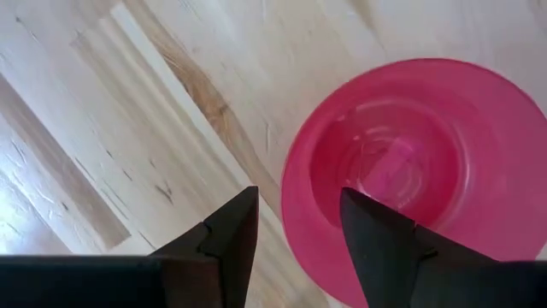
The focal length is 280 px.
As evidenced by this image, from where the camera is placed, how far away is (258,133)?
16.4cm

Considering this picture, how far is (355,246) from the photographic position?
8.9 cm

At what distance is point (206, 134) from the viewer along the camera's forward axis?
167 mm

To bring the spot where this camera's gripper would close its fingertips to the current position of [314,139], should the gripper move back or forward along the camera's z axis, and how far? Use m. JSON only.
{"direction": "forward", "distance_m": 0.052}

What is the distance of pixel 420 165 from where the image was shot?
0.16m

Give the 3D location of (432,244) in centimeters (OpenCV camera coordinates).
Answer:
(3.6, 2.0, 6.3)

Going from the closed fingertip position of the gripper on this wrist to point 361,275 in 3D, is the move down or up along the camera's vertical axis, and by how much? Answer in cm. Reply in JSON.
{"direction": "down", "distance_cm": 1.8}

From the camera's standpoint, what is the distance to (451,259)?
0.183ft

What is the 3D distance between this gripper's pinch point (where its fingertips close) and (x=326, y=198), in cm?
6.2

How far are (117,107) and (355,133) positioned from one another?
0.469 feet

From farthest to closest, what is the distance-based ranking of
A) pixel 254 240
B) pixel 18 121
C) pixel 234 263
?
pixel 18 121 > pixel 254 240 > pixel 234 263

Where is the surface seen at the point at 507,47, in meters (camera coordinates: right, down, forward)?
(0.125, -0.059, 0.148)

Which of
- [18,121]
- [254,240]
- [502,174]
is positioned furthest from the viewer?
[18,121]

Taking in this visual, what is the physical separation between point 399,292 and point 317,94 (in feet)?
0.38

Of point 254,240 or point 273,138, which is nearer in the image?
point 254,240

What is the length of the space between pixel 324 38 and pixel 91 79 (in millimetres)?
140

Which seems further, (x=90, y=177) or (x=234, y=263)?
(x=90, y=177)

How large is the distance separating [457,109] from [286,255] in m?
0.13

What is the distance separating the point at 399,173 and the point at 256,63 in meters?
0.10

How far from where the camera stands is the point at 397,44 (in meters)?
0.15

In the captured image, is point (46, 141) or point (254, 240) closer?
point (254, 240)

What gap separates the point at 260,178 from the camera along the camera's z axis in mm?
169

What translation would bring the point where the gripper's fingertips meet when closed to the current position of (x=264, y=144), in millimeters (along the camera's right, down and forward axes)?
(-17, -27, 56)

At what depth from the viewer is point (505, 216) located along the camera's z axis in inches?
6.13

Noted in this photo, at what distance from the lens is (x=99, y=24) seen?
0.16 metres

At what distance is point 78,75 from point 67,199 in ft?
0.26

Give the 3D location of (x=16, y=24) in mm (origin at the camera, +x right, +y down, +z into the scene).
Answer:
(-153, -78, 162)
